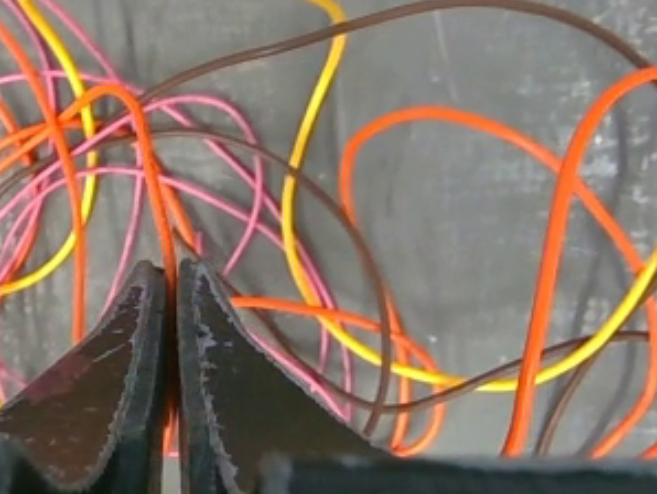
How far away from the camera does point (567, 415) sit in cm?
19.4

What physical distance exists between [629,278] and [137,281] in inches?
4.06

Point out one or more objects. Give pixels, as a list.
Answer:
- orange cable (146,181)

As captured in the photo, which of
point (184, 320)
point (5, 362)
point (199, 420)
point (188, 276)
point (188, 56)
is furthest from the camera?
point (5, 362)

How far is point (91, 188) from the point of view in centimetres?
18.7

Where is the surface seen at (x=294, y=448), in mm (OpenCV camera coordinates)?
(-3, 17, 78)

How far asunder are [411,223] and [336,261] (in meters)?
0.018

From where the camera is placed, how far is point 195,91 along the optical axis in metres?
0.179

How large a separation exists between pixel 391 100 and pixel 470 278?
41 millimetres

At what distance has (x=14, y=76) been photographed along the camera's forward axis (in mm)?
180

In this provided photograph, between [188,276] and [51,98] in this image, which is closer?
[188,276]

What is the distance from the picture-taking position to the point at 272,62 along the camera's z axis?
6.93 inches

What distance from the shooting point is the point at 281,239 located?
0.187 meters

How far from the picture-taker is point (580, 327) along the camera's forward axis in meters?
0.188

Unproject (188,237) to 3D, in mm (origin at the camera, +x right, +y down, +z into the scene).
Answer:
(-31, -2, 188)

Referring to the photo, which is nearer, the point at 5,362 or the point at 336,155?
the point at 336,155

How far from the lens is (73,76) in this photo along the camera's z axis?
17.7cm
